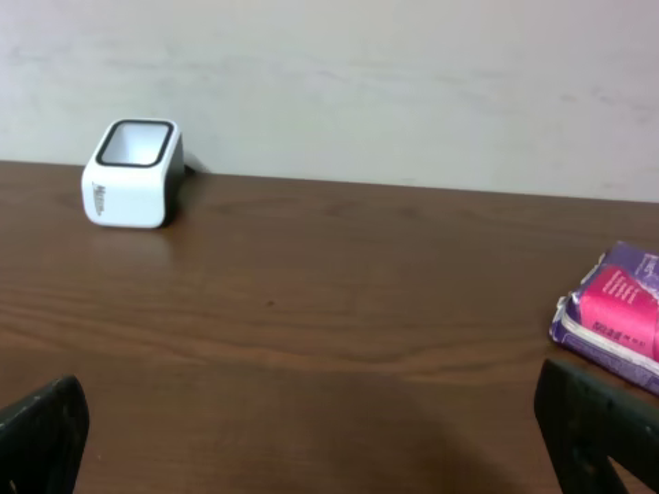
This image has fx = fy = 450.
**Sideways adjustment for the purple package at (651,316)? No need to be exact. Answer in a sentence.**
That's 243 mm right.

**Find the depth of the purple package at (651,316). No need to be exact. Tell me briefly.**
About 308 mm.

